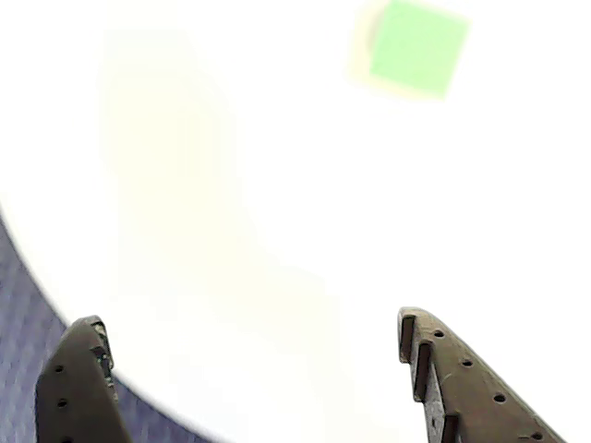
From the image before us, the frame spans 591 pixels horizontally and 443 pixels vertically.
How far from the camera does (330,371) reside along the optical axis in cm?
18.2

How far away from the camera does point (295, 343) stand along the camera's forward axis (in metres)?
0.182

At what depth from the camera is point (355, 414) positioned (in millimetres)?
181

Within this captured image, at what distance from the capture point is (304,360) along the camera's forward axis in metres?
0.182

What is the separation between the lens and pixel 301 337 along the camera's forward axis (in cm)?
18.1

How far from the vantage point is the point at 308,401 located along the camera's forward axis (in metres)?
0.181

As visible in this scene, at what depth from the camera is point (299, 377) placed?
18.1cm

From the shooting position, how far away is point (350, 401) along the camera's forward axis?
18.1 centimetres

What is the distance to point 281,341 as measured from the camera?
18.1cm
